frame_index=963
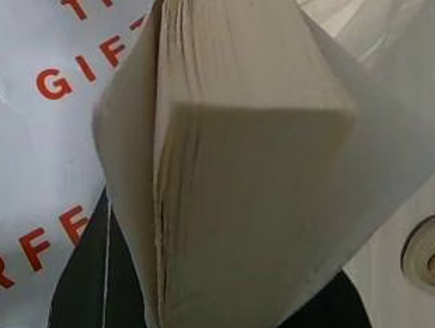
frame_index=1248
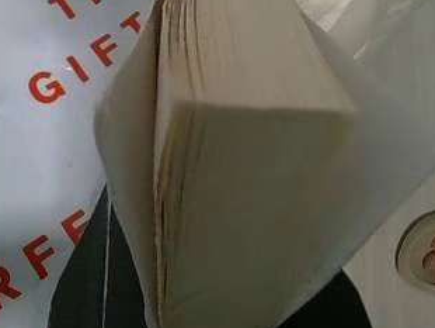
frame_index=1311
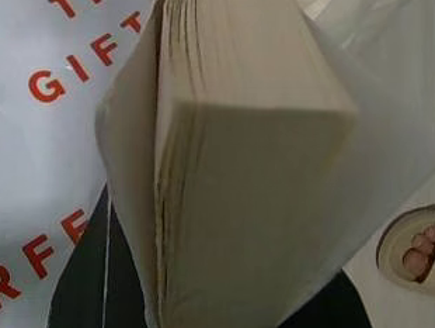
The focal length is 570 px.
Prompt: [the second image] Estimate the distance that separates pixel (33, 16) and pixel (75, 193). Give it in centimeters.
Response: 4.1 centimetres.

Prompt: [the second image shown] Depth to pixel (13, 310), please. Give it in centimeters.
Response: 10.0 centimetres.

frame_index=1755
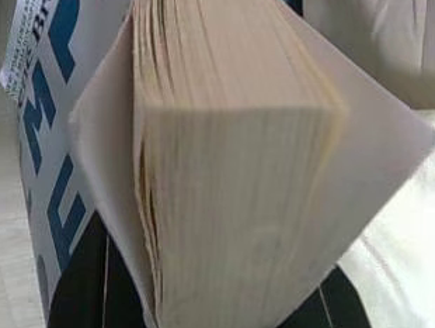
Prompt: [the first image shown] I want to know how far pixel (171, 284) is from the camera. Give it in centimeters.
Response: 6.4 centimetres.

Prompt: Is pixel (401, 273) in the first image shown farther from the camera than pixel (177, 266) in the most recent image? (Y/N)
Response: Y.

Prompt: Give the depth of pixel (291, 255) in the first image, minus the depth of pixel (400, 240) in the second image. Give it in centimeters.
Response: -65.6 centimetres.

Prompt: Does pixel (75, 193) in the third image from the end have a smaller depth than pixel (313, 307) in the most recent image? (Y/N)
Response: N.

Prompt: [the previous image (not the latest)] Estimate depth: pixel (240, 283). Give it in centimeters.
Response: 6.4 centimetres.

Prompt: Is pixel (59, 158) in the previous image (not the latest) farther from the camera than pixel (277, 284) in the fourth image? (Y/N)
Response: Y.

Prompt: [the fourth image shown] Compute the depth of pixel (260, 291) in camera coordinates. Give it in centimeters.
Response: 6.8 centimetres.

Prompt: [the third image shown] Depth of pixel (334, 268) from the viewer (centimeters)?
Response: 6.9 centimetres.

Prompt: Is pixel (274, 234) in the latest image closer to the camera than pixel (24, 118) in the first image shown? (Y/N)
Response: Y.

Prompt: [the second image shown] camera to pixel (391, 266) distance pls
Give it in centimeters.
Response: 72.4 centimetres.

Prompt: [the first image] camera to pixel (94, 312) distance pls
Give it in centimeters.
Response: 6.3 centimetres.

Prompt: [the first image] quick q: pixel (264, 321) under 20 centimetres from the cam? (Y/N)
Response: Y.

